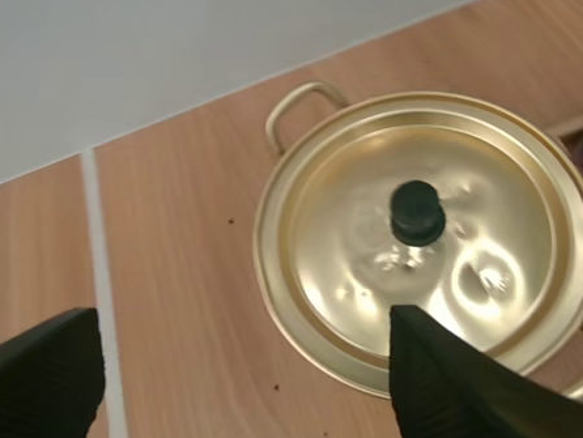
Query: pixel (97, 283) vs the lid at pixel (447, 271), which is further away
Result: Pixel (97, 283).
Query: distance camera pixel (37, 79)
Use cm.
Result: 35.1 cm.
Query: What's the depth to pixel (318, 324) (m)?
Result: 0.250 m.
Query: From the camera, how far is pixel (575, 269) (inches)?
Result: 8.9 in.
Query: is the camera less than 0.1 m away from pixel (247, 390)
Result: No.
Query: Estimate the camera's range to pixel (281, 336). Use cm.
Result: 32.5 cm.
